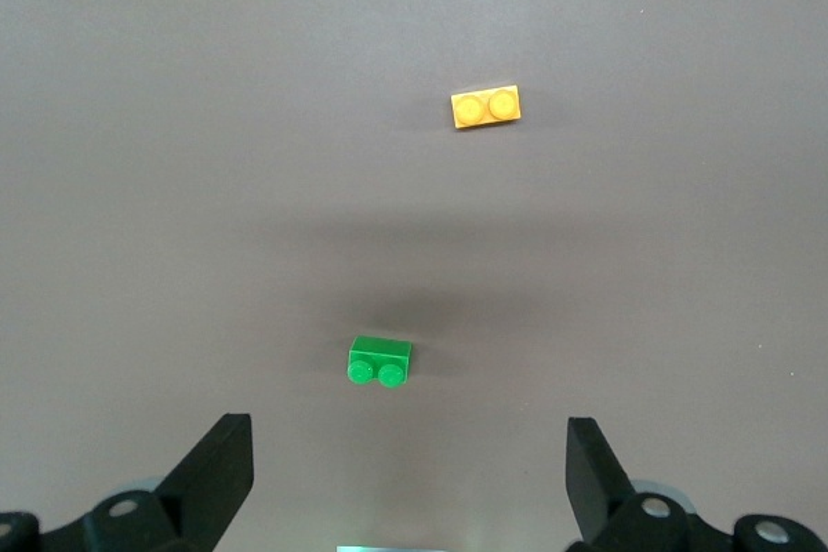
which direction should the robot hand go, and how much, to face the yellow block straight on
In m, please. Answer in a sentence.

To line the gripper up with the yellow block, it should move 0.046 metres right and 0.145 metres up.

What advance is still needed to bring the fingertips level with the yellow block? In m, please. Answer in a sentence.

The axial distance from the jaws to the yellow block is 0.360 metres.

